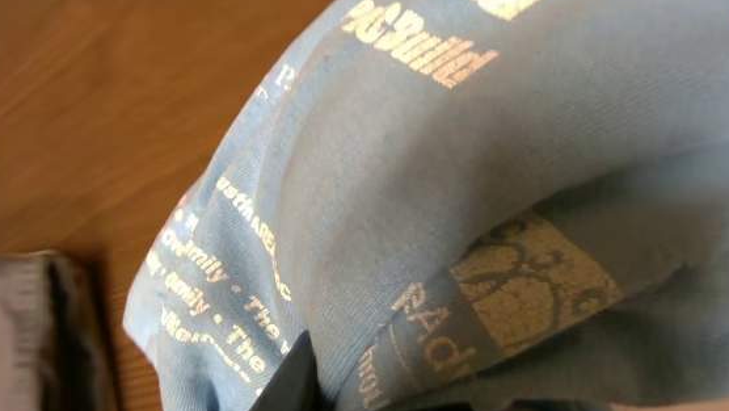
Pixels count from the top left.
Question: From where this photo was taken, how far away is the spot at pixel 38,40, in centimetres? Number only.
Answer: 35.0

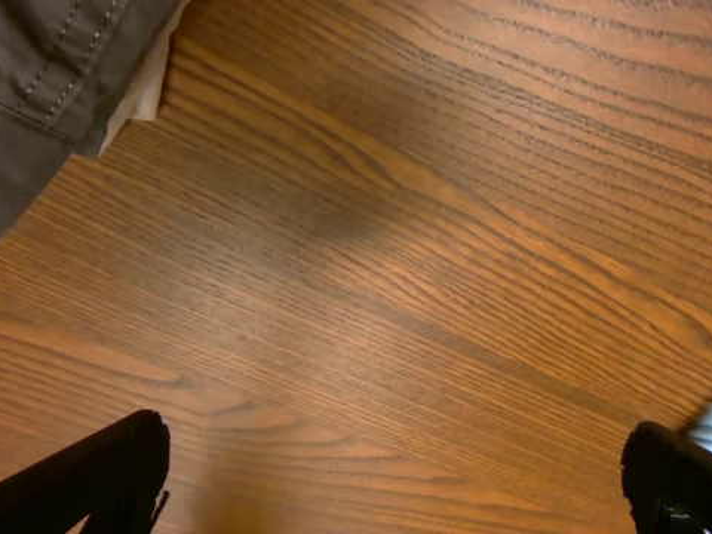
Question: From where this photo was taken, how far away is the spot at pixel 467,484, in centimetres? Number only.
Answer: 29.8

